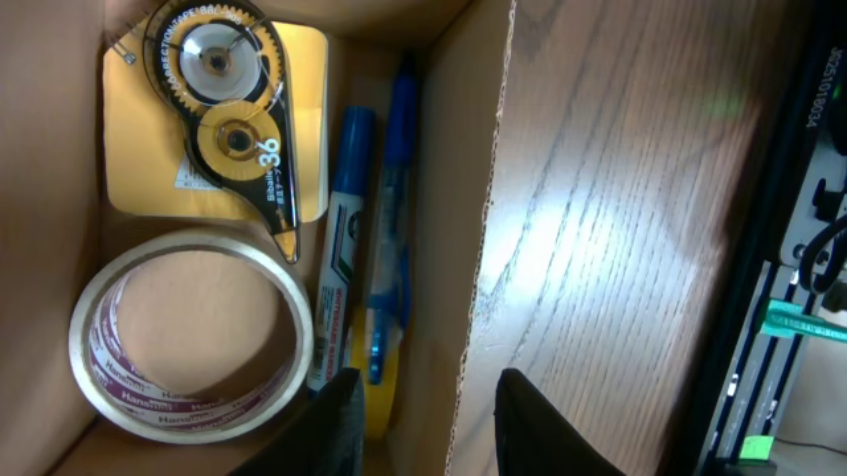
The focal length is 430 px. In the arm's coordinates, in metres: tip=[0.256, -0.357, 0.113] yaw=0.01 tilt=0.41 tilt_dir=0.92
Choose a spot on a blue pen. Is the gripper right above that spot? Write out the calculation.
Blue pen: at (389, 299)
Going straight down, the gripper lands at: (365, 282)
Gap right in the picture ≈ 0.010 m
Gap up in the picture ≈ -0.006 m
Picture right, in the arm's axes = (cos(yaw), sin(yaw)) = (cos(0.01), sin(0.01)) = (1.000, 0.010)
Picture up, in the arm's axes = (-sin(yaw), cos(yaw)) = (-0.010, 1.000)
Move = gap right * picture right + gap up * picture up = 0.010 * (1.000, 0.010) + (-0.006) * (-0.010, 1.000) = (0.010, -0.006) m
Target = tip + move = (0.256, -0.357) + (0.010, -0.006) = (0.266, -0.363) m
Length of the move = sqrt(0.010^2 + (-0.006)^2) = 0.012 m
Lined up (within 0.02 m)? 0.012 < 0.02, so yes
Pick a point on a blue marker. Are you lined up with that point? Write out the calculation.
Blue marker: at (357, 136)
Going straight down, the gripper lands at: (365, 282)
Gap right in the picture ≈ -0.002 m
Gap up in the picture ≈ 0.065 m
Picture right, in the arm's axes = (cos(yaw), sin(yaw)) = (cos(0.01), sin(0.01)) = (1.000, 0.010)
Picture up, in the arm's axes = (-sin(yaw), cos(yaw)) = (-0.010, 1.000)
Move = gap right * picture right + gap up * picture up = -0.002 * (1.000, 0.010) + 0.065 * (-0.010, 1.000) = (-0.003, 0.065) m
Target = tip + move = (0.256, -0.357) + (-0.003, 0.065) = (0.253, -0.292) m
Length of the move = sqrt((-0.003)^2 + 0.065^2) = 0.065 m
Lined up (within 0.02 m)? 0.065 >= 0.02, so no
